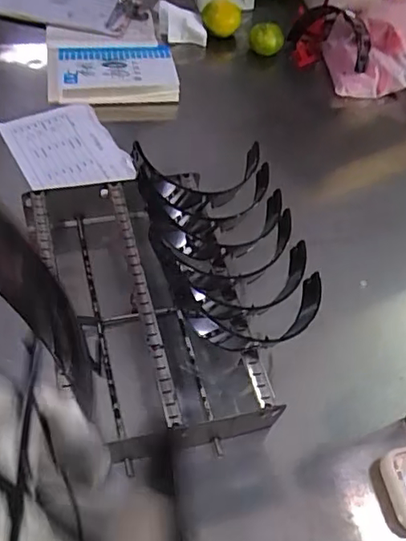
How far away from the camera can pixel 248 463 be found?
0.54 metres

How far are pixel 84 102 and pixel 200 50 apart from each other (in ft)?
0.77

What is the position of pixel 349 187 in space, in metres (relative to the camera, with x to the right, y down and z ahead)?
(0.243, -0.137, 0.961)

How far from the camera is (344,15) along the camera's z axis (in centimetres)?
85.9

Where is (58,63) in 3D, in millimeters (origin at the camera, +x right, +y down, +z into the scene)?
(-215, -307, 846)

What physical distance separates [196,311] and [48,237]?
0.24 m

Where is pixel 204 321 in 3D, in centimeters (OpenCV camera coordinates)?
(0.1, 4.9, 53.9)

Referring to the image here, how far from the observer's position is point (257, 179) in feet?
2.02

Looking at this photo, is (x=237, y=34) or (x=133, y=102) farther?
(x=237, y=34)

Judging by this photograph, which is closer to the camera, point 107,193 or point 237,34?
point 107,193

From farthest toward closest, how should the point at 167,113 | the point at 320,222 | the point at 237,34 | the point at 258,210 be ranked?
1. the point at 237,34
2. the point at 167,113
3. the point at 320,222
4. the point at 258,210

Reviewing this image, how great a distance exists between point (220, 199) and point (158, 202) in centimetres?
8.1

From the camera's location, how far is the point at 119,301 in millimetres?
768

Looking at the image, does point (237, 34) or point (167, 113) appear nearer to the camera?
point (167, 113)

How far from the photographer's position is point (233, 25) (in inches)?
37.26

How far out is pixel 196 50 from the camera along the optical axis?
919 mm

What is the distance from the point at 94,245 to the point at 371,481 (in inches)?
16.51

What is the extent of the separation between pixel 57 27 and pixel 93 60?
157 millimetres

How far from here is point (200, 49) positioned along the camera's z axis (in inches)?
36.25

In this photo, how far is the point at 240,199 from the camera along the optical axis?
0.64 m

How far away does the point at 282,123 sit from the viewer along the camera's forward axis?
926 millimetres

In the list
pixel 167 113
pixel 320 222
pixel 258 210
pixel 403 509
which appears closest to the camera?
pixel 403 509

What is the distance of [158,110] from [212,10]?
8.03 inches
